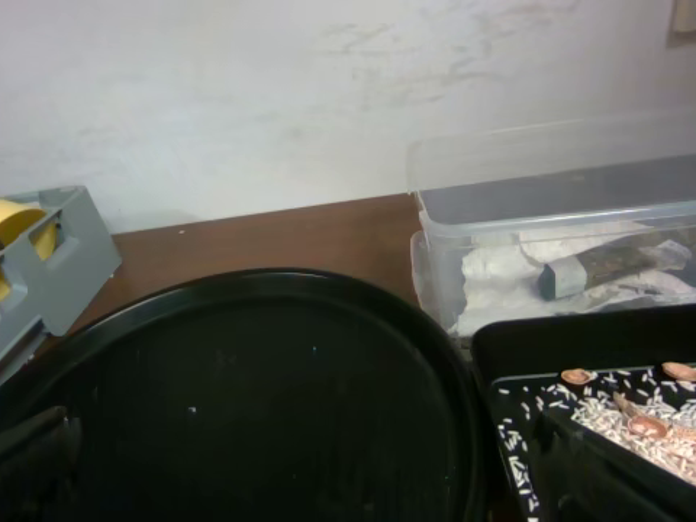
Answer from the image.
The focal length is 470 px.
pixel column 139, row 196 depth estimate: 62.2 centimeters
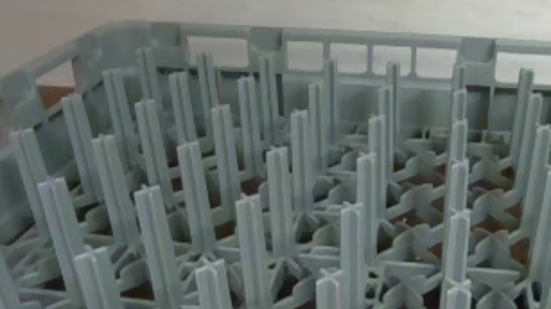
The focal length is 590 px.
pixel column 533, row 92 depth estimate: 49.7 centimeters
